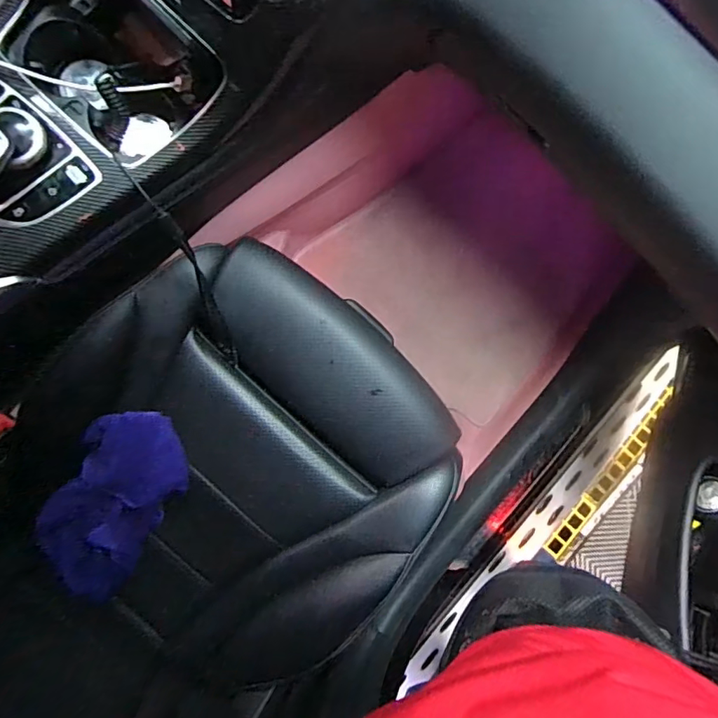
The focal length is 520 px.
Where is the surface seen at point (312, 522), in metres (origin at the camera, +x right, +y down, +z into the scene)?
(-0.060, 0.212, 0.676)

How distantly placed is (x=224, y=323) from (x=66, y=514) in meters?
0.290

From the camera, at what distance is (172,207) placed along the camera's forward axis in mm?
550

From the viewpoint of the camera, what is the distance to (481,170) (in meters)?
0.906

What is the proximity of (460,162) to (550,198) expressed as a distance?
167 millimetres

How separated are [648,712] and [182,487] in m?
0.558

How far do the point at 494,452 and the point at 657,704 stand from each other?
0.672m

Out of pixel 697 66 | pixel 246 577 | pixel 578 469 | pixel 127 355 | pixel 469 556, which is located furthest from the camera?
pixel 578 469

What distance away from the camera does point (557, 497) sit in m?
1.022

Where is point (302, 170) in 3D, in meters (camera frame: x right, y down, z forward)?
(-0.087, -0.290, 0.802)

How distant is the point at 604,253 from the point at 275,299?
2.048 feet

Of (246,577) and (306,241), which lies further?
(306,241)

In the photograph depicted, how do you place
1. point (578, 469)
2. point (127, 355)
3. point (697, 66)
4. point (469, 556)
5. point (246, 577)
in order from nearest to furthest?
point (697, 66) < point (127, 355) < point (246, 577) < point (469, 556) < point (578, 469)

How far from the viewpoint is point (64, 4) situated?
55.6 centimetres

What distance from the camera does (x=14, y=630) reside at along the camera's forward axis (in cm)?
61.2

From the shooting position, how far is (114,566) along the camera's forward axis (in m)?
0.652

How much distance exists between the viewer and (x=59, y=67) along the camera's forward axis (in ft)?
1.870

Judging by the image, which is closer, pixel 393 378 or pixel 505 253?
pixel 393 378

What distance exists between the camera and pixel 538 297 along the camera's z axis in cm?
94.1

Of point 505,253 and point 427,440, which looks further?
point 505,253

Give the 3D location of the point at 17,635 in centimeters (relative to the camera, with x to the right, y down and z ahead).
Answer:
(-40.2, 32.5, 61.5)

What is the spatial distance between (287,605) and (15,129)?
0.610m

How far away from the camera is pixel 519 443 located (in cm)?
88.6
